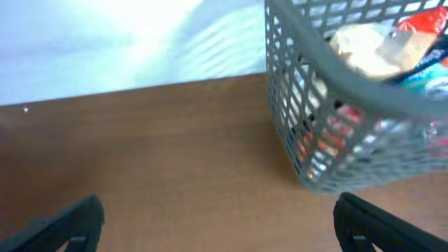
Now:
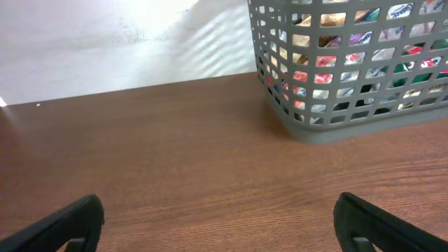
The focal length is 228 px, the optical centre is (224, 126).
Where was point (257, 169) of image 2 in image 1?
[265, 225]
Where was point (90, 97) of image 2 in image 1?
[83, 101]
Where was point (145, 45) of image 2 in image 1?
[139, 48]
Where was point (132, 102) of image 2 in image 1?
[131, 114]
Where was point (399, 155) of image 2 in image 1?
[394, 215]
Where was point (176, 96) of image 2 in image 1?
[178, 109]
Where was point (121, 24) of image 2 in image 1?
[109, 26]
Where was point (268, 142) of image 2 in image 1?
[275, 188]
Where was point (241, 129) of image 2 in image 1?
[248, 167]
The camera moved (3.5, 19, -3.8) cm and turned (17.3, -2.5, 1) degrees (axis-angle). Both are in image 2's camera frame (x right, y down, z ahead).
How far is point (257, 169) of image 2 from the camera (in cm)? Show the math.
Match in image 1: (265, 225)
Lens distortion: small
Corrected for the turn = (265, 225) rotated by (-17.3, 2.5, -1) degrees = (288, 323)
Disparity in y = 323 − 169 = 154 px
Pixels from centre = 323 − 126 = 197 px
Depth = (focal length × move down − pixels from centre × move ahead) / disparity = (228 × 19 − 197 × (-3.8)) / 154 = (4332 − (-748.6)) / 154 = 5080.6 / 154 = 33.0 cm
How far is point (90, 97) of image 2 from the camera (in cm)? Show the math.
Match in image 1: (83, 101)
Lens distortion: small
Corrected for the turn = (83, 101) rotated by (-17.3, 2.5, -1) degrees = (95, 173)
Disparity in y = 173 − 97 = 76 px
Pixels from centre = 173 − 126 = 47 px
Depth = (focal length × move down − pixels from centre × move ahead) / disparity = (228 × 19 − 47 × (-3.8)) / 76 = (4332 − (-178.6)) / 76 = 4510.6 / 76 = 59.4 cm
